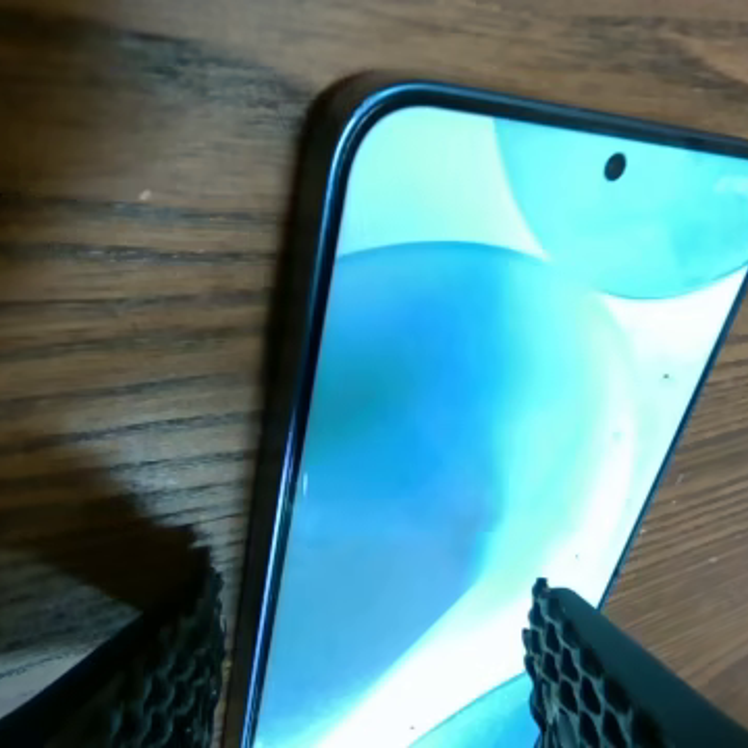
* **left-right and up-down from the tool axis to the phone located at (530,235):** Right 20 mm and up 51 mm
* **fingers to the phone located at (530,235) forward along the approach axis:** 12 mm
